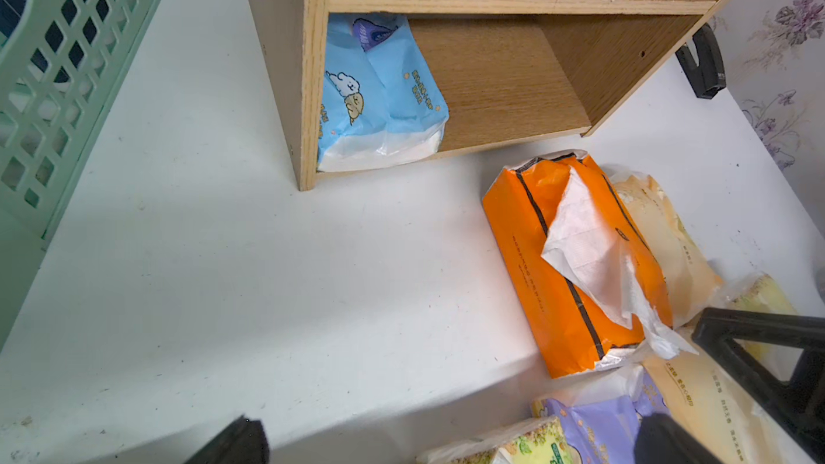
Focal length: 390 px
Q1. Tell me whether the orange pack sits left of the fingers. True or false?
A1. False.

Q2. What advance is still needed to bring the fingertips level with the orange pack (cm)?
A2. 16.1 cm.

